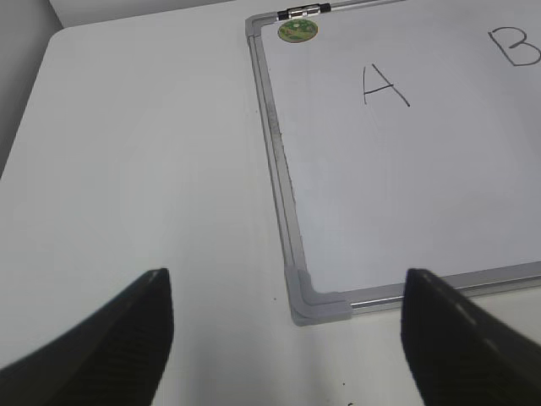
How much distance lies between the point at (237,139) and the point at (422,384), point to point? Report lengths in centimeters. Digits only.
39.3
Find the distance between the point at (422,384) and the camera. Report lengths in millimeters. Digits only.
104
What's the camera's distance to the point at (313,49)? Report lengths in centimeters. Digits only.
55.8
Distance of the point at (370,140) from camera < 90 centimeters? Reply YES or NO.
YES
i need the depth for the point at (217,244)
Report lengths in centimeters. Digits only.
39.6
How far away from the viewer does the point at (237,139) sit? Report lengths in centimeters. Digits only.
47.5
